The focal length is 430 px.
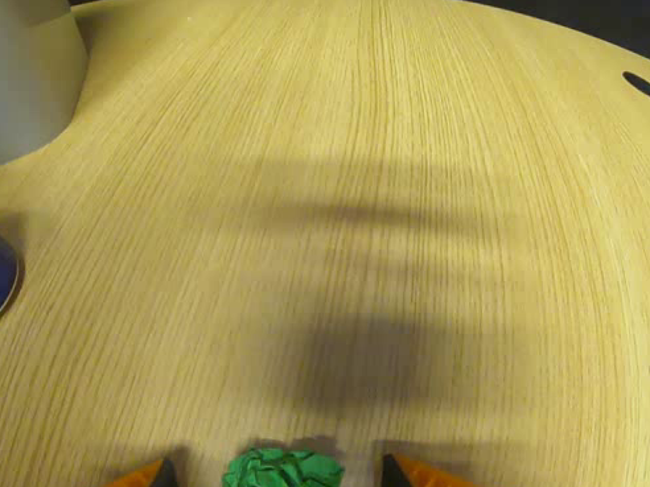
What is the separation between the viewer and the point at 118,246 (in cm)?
15.5

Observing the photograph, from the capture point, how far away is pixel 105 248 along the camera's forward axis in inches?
6.09

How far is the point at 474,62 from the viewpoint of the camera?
237 millimetres

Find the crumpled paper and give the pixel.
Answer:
(283, 481)

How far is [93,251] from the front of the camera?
0.154 meters

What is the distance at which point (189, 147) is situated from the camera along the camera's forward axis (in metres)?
0.184

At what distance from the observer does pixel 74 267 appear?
0.492 feet
